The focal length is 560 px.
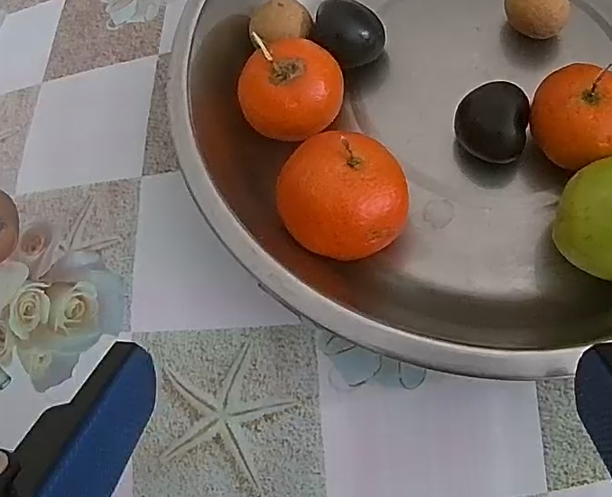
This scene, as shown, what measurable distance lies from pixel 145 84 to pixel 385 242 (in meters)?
0.134

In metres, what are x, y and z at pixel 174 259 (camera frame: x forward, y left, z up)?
(0.197, 0.048, -0.004)

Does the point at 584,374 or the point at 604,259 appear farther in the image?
the point at 604,259

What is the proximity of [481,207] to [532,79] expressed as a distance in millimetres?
58

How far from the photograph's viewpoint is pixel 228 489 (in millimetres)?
166

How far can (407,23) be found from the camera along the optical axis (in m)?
0.211

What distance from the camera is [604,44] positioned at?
0.622 ft

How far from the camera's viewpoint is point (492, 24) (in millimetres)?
203

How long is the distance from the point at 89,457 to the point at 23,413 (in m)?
0.132

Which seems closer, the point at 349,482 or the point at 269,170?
the point at 349,482

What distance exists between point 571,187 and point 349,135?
0.069 m

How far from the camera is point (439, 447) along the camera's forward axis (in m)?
0.157

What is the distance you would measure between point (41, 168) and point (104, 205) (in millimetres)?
44

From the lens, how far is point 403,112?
0.198m

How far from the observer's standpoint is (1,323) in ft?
0.671

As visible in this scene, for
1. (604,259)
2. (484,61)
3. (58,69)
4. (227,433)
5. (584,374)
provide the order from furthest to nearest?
(58,69)
(484,61)
(227,433)
(604,259)
(584,374)

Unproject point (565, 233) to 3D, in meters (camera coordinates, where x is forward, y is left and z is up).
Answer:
(0.149, -0.075, 0.003)

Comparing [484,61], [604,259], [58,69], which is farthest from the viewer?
[58,69]

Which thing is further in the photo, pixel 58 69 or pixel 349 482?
pixel 58 69

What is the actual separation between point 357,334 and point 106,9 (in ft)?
0.705

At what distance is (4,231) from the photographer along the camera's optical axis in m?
0.219

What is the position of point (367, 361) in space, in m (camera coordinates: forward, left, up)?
(0.171, -0.019, -0.036)

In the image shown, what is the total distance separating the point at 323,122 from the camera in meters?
0.184
